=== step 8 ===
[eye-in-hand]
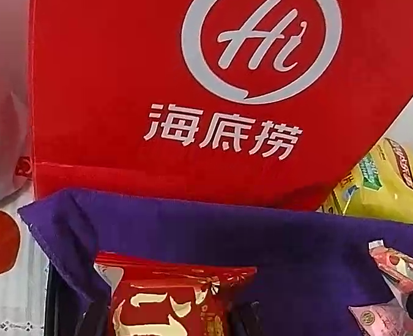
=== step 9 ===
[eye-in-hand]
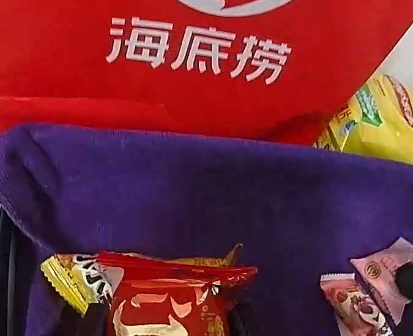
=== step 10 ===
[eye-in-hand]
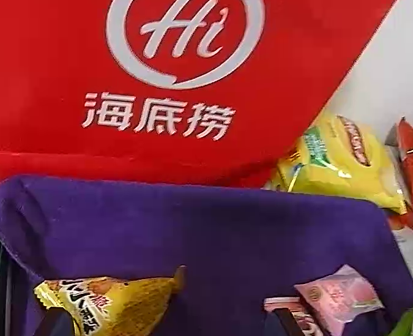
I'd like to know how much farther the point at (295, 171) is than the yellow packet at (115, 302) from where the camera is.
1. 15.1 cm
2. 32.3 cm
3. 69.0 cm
1

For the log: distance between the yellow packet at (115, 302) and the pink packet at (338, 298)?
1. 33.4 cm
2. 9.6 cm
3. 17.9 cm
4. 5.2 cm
3

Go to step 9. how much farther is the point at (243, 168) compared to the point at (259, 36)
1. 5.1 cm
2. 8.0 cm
1

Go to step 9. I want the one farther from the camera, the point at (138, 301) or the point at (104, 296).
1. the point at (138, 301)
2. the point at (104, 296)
2

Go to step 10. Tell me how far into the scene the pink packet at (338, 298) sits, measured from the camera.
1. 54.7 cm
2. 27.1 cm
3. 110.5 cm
2

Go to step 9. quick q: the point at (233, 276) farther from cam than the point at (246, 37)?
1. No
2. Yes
1

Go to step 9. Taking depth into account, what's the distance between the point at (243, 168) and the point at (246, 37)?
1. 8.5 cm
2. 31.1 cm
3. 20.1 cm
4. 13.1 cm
1

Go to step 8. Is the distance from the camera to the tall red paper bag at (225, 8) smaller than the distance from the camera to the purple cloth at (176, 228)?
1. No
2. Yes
2

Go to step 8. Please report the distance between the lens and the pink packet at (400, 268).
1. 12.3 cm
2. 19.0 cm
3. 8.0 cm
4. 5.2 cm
2

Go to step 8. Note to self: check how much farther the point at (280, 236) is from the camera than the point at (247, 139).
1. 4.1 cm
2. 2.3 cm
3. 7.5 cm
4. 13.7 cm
1

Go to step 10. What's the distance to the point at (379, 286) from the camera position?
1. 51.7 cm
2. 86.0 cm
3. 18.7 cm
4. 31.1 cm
4

